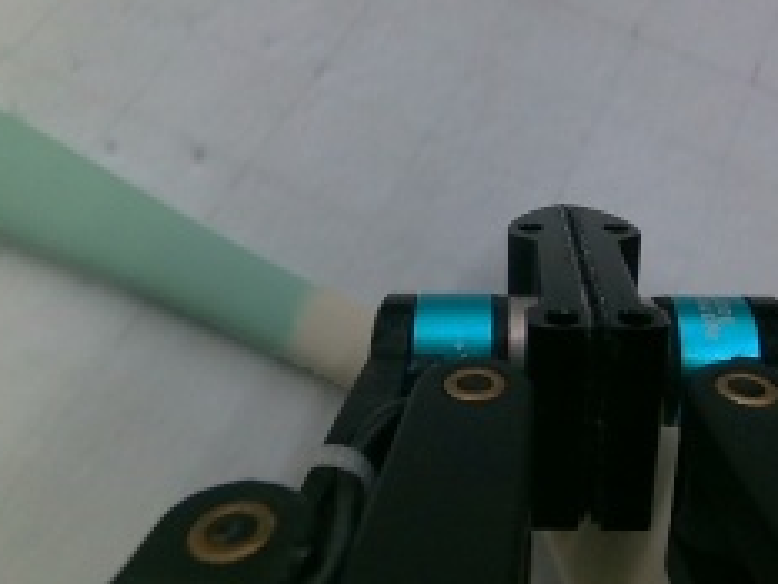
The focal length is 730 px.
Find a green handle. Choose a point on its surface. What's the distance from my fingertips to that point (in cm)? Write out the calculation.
Where the fingertips would meet: at (559, 285), depth ≈ 11.4 cm
Green handle: at (41, 188), depth ≈ 11.3 cm
Forward = object depth − fingertip depth = 11.3 − 11.4 = -0.1 cm
Right of the fingertips ≈ -8.1 cm
Down from the fingertips ≈ -1.5 cm
Straight-line distance = √(forward² + right² + down²) = √((-0.1)² + (-8.1)² + (-1.5)²) = 8.2 cm
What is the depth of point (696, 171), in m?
0.126
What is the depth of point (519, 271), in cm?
9.4
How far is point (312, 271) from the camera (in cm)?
11.2
